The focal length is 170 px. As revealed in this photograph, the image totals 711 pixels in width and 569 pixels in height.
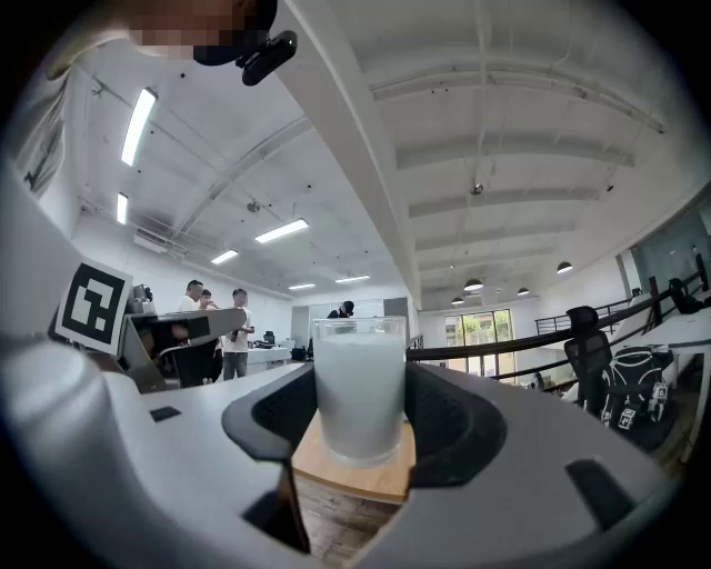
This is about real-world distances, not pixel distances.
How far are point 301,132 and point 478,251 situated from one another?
6242 mm

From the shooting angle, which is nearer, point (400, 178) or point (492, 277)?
point (400, 178)

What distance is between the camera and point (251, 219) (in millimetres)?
3650

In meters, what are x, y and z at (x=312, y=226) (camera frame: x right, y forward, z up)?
(-1.209, 4.236, 1.491)

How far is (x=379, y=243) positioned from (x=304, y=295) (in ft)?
15.028

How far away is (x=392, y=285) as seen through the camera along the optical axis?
21.601 ft

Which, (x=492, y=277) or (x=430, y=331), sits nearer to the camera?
(x=492, y=277)

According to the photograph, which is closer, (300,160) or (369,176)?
(369,176)

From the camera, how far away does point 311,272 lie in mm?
7581

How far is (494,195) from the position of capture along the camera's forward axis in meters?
2.974

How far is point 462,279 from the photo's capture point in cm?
735.0

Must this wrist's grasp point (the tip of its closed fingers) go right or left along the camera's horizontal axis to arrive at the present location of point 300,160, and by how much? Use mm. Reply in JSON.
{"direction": "left", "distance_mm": 947}

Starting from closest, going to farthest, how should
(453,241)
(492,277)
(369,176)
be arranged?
(369,176), (453,241), (492,277)

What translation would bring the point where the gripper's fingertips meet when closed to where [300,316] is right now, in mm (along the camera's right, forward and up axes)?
(-2722, 7486, -1539)

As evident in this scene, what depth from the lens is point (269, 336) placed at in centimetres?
599.0

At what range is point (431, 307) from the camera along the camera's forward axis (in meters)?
8.346

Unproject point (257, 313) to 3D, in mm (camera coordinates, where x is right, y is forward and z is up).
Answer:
(-4244, 6362, -1323)

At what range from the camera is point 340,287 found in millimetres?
7327

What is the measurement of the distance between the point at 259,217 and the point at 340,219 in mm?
2022

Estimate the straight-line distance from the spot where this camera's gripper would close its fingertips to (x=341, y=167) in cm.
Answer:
118.6

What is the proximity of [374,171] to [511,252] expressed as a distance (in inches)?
277.20

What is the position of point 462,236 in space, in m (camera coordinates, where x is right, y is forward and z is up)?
(3.241, 4.642, 1.440)

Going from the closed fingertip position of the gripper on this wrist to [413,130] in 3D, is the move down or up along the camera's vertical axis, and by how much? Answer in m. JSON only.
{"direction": "up", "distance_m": 2.240}

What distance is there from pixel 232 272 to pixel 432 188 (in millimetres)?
6931

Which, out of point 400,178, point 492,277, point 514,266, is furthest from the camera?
point 492,277

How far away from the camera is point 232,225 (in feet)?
12.229

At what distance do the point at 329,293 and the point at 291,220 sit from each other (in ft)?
13.523
